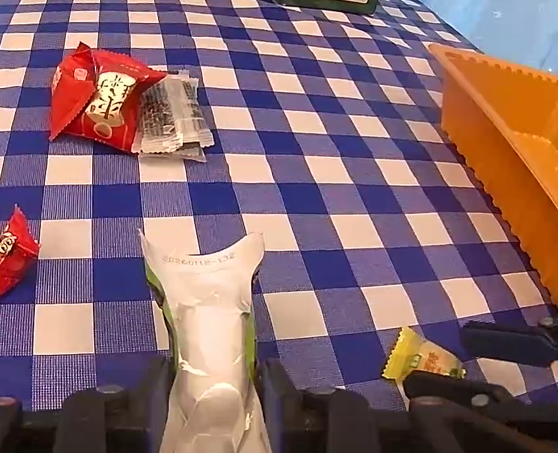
Next: the spot at <557, 326> or the spot at <226, 239>, which is closer to the camera?
The spot at <557, 326>, it seems.
Looking at this photo, what's the depth of the spot at <248, 4>? (in millimetres)
I'd say 500 mm.
Which is further off, the spot at <75, 83> or the spot at <223, 438>?
The spot at <75, 83> is more distant.
